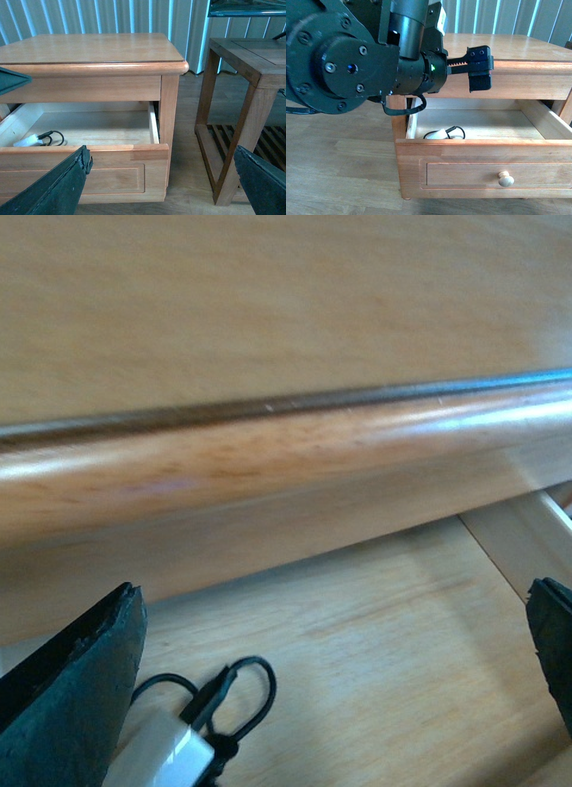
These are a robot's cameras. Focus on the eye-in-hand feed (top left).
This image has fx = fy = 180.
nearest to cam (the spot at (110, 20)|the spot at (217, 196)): The spot at (217, 196)
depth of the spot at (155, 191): 34 cm
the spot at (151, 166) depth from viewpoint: 30 cm
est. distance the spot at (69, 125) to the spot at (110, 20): 124 cm
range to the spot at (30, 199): 6 cm
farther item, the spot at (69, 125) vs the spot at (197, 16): The spot at (197, 16)
